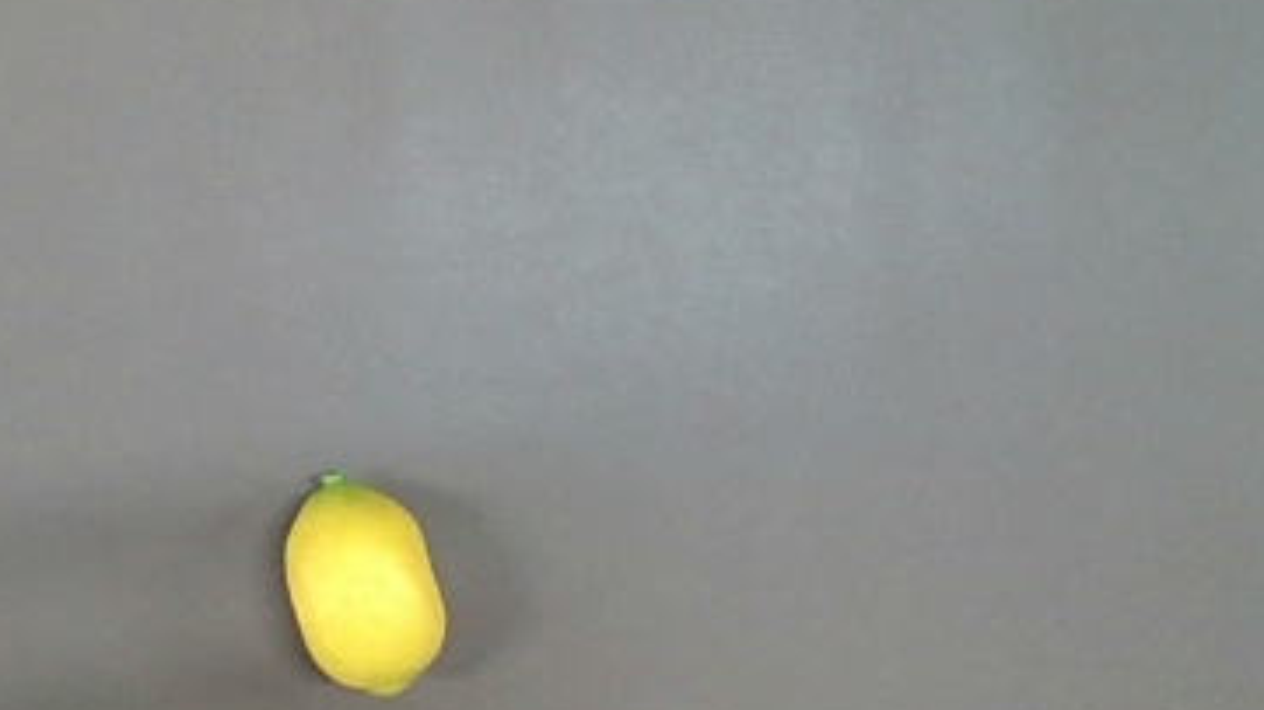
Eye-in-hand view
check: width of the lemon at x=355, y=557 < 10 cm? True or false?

true

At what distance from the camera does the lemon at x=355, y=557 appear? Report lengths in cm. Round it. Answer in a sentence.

The camera is separated from the lemon at x=355, y=557 by 54 cm.

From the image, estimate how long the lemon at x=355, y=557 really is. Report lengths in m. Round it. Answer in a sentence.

Based on the photo, the length of the lemon at x=355, y=557 is estimated at 0.09 m.

